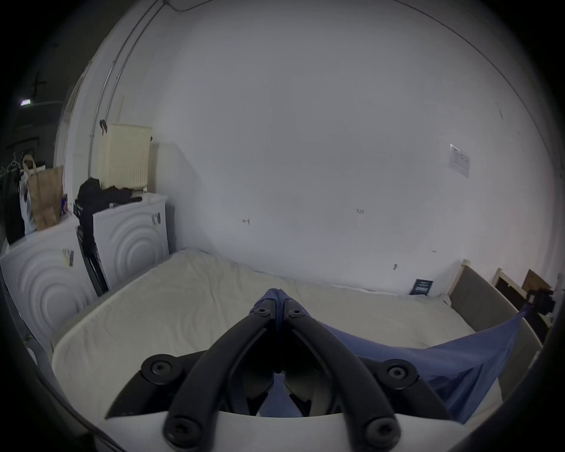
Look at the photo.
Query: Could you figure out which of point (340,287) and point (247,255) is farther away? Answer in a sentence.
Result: I think point (247,255).
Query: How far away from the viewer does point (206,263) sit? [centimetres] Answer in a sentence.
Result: It's 92.0 cm away.
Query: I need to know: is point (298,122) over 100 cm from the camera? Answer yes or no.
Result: No.
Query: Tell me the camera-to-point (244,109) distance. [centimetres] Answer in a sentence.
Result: It's roughly 83.7 cm from the lens.
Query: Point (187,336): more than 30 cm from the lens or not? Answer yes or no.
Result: Yes.
